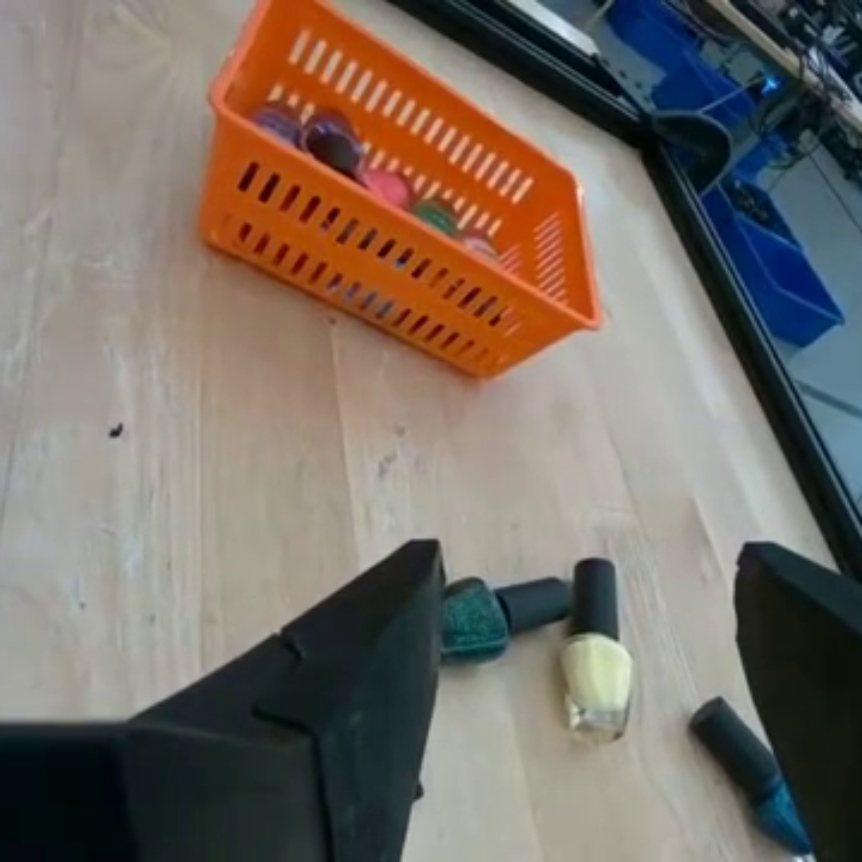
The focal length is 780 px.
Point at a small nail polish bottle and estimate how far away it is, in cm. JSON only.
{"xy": [592, 659], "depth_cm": 25.3}
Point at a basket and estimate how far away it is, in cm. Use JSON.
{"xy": [482, 310], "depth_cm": 28.7}
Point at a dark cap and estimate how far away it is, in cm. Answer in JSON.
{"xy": [592, 571], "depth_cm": 27.9}
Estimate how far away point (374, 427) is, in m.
0.272
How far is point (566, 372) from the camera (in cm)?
37.0
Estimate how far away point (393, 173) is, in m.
0.343
